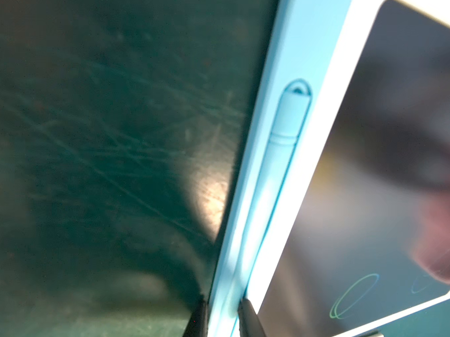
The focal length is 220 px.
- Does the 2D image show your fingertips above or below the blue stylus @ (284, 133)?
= below
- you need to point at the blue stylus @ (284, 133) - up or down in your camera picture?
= up
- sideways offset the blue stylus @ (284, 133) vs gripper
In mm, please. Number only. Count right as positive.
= 17
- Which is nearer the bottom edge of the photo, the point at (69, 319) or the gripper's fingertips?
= the point at (69, 319)
